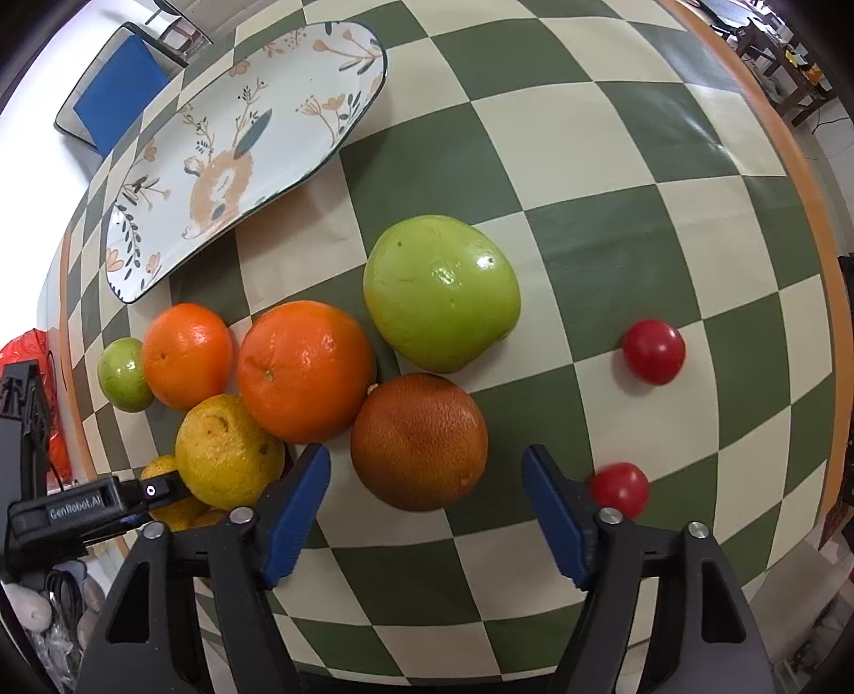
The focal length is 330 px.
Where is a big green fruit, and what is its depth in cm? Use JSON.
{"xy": [440, 288], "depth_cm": 9.9}
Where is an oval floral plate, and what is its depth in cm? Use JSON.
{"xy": [256, 133], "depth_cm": 15.5}
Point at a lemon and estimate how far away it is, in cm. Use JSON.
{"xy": [227, 458], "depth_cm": 12.4}
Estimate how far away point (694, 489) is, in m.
0.129
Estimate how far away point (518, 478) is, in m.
0.149
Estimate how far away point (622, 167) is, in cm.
12.4
